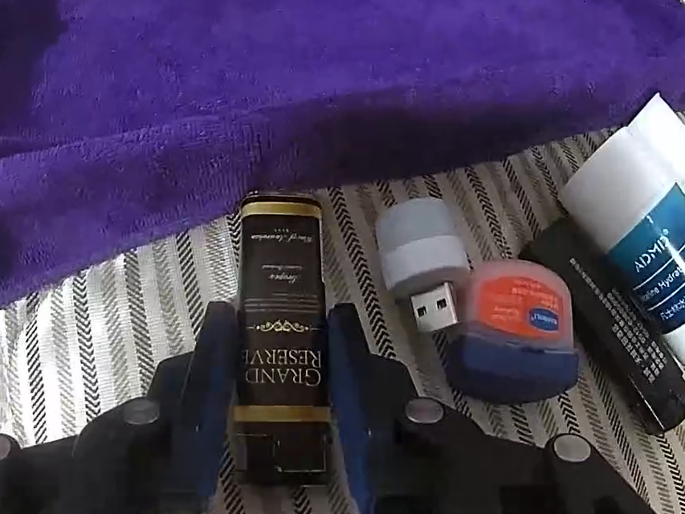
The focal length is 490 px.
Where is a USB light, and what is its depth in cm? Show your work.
Pixel: (421, 254)
Opposite edges: (401, 204), (448, 327)
Span in the image = √((448 - 401)² + (327 - 204)²) = 132 px
Actual span ≈ 3.4 cm
Distance from the camera = focal length · actual span / span in the image = 490 · 3.4 / 132 = 12.6 cm
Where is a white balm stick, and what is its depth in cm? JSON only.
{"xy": [654, 246], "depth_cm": 11.5}
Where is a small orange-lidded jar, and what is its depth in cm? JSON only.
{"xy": [517, 334], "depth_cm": 10.9}
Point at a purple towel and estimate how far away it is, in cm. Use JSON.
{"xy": [288, 69], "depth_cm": 17.3}
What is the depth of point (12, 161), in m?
0.107
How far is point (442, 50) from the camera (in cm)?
18.4
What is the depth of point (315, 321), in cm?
11.7
